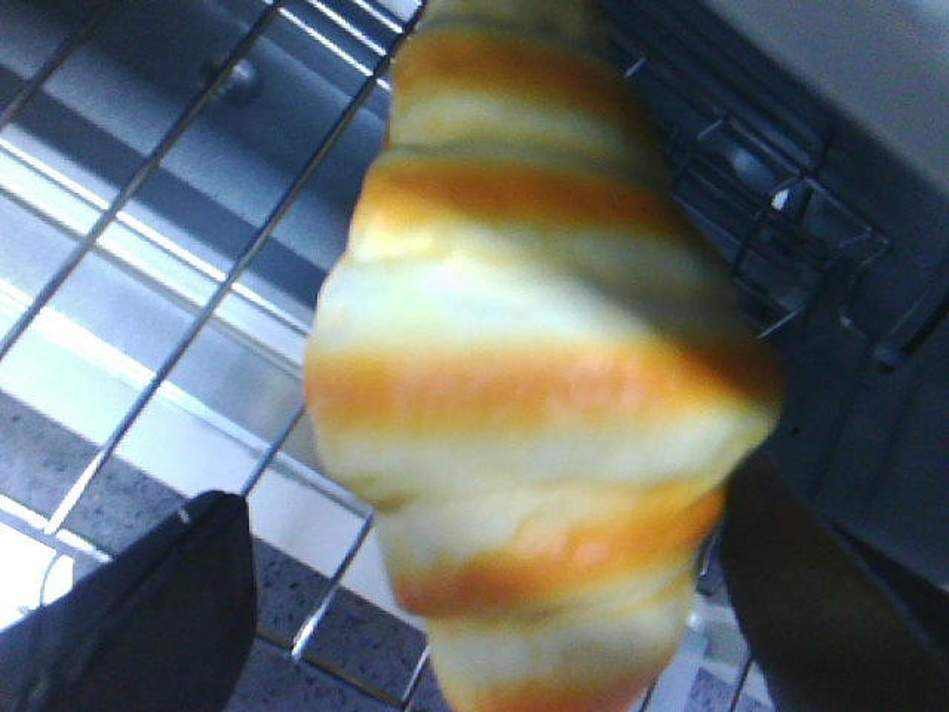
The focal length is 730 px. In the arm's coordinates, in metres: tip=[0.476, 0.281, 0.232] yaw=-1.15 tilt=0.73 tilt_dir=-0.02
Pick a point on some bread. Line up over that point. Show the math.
Bread: at (541, 386)
Going straight down, the gripper lands at: (488, 539)
Offset right in the picture ≈ -0.001 m
Offset up in the picture ≈ 0.019 m
Picture right, in the arm's axes = (cos(yaw), sin(yaw)) = (cos(-1.15), sin(-1.15)) = (0.408, -0.913)
Picture up, in the arm's axes = (-sin(yaw), cos(yaw)) = (0.913, 0.408)
Move = offset right * picture right + offset up * picture up = -0.001 * (0.408, -0.913) + 0.019 * (0.913, 0.408) = (0.017, 0.009) m
Goal = tip + move = (0.476, 0.281) + (0.017, 0.009) = (0.493, 0.290) m
Length of the move = sqrt(0.017^2 + 0.009^2) = 0.019 m
Lined up before moving (within 0.02 m)? 0.019 < 0.02, so yes
